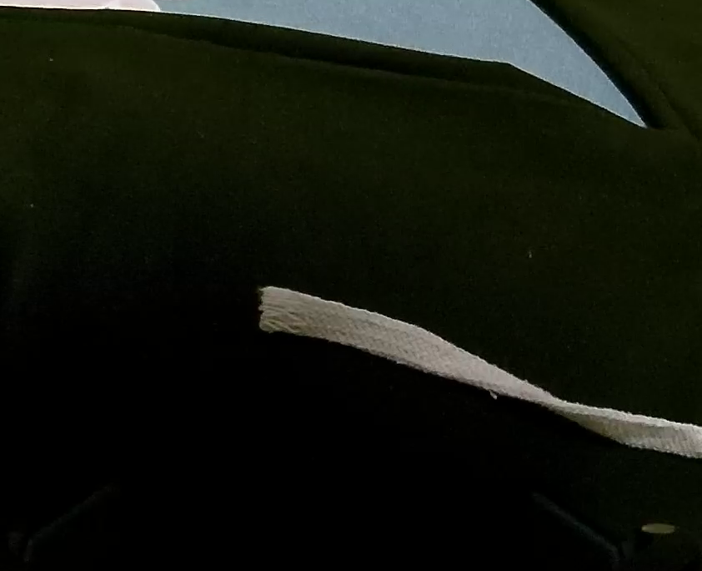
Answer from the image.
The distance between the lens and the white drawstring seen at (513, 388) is 15.6 cm.
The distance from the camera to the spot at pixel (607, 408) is 15.6 cm.
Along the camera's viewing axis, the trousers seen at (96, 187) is 17.6 cm out.
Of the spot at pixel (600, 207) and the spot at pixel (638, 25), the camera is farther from the spot at pixel (638, 25).
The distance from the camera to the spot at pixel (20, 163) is 17.9 cm.
